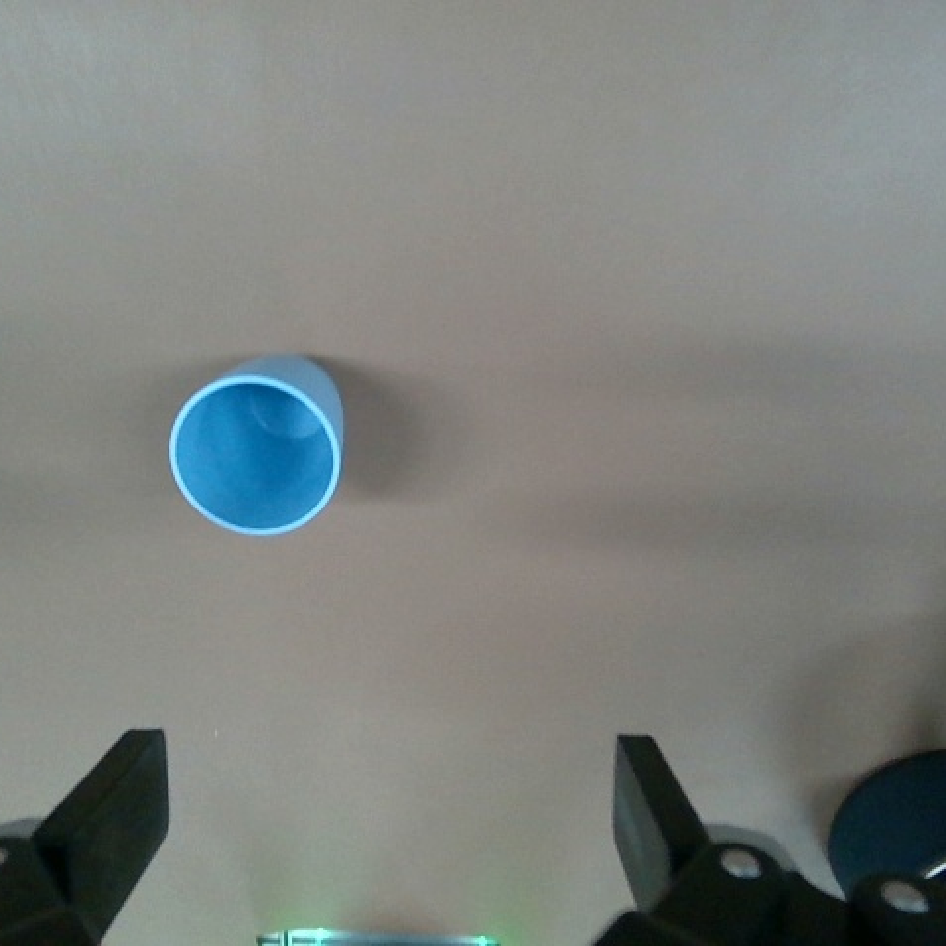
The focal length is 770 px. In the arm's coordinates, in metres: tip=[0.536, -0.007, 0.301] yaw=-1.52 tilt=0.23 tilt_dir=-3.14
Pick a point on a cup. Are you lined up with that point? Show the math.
Cup: at (257, 438)
Spot straight below the gripper: (429, 399)
Gap right in the picture ≈ -0.099 m
Gap up in the picture ≈ -0.015 m
Picture right, in the arm's axes = (cos(yaw), sin(yaw)) = (cos(-1.52), sin(-1.52)) = (0.051, -0.999)
Picture up, in the arm's axes = (-sin(yaw), cos(yaw)) = (0.999, 0.051)
Move = gap right · picture right + gap up · picture up = -0.099 · (0.051, -0.999) + (-0.015) · (0.999, 0.051) = (-0.020, 0.098) m
New position = tip + move = (0.536, -0.007) + (-0.020, 0.098) = (0.516, 0.091) m
Length of the move = √((-0.020)² + 0.098²) = 0.100 m
Lined up (within 0.02 m)? 0.100 ≥ 0.02, so no
